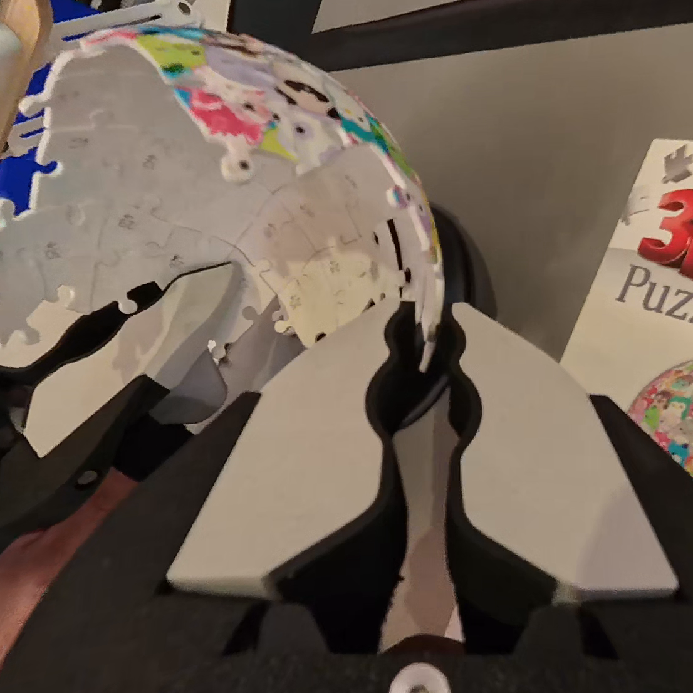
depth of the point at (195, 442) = 88mm
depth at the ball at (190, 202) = 192mm
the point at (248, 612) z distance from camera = 63mm
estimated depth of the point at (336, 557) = 67mm
